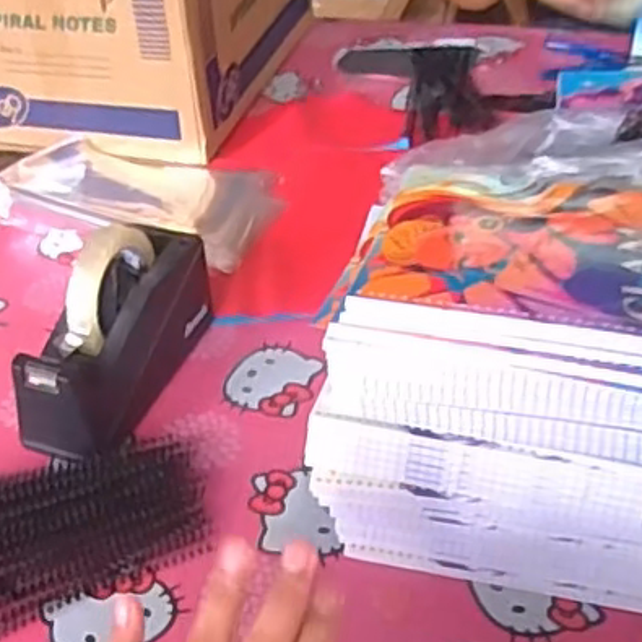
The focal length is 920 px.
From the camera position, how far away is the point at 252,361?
30.93 inches

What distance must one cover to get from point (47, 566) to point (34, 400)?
0.134 metres

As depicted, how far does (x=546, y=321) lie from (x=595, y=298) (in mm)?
33

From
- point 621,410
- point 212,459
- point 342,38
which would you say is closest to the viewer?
point 621,410

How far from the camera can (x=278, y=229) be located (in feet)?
3.094

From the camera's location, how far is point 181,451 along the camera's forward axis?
684mm

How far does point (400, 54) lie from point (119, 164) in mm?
417

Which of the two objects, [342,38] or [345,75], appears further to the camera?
[342,38]

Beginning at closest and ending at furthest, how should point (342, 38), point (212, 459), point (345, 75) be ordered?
point (212, 459)
point (345, 75)
point (342, 38)

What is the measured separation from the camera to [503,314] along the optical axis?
0.504 metres

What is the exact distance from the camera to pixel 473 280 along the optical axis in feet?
1.731

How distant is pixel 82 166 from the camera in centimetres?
104.9

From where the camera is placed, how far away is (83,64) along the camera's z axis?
1.025 meters

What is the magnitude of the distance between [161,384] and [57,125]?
19.52 inches

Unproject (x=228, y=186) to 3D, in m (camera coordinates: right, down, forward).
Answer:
(-0.106, -0.149, 1.035)

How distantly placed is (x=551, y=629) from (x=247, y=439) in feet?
0.854

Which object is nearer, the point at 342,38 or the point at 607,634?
the point at 607,634

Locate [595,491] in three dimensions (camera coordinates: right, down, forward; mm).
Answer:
(153, 98, 535)

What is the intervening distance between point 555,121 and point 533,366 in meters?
0.356

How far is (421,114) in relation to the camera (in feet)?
3.636

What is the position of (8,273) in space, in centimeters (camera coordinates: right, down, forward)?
(-32.1, -4.8, 91.8)

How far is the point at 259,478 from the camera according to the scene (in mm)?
676
